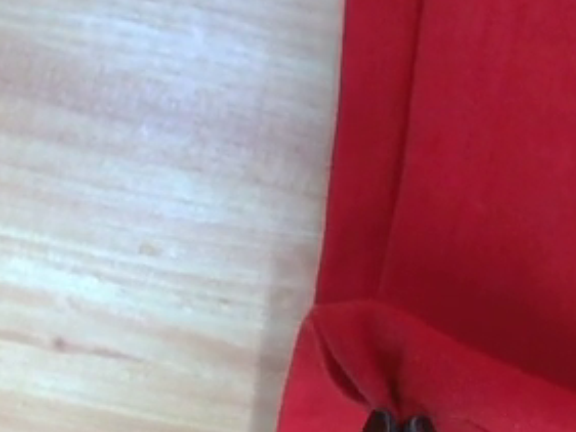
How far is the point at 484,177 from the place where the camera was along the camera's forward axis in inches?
6.52

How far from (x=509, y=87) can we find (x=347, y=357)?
0.065 m

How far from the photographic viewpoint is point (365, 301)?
0.584 ft

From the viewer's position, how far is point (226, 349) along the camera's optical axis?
18.8 centimetres

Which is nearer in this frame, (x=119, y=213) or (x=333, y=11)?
(x=333, y=11)

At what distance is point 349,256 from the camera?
0.175 meters

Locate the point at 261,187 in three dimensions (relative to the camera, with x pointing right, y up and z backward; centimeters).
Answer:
(-0.5, 0.6, -17.2)

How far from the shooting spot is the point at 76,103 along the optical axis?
0.169m

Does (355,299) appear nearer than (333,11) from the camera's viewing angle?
No

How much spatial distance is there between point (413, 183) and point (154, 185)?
0.054m

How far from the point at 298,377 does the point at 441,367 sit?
34 millimetres

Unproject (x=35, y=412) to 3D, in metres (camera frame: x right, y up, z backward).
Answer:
(-0.061, -0.048, -0.200)

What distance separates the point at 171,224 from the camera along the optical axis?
177 millimetres

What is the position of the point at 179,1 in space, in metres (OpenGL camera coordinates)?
(-0.019, 0.039, -0.160)

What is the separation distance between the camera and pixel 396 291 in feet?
0.580

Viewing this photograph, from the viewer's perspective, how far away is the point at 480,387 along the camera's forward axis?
17.9 centimetres

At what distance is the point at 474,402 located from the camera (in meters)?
0.179

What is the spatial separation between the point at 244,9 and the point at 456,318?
0.259 ft
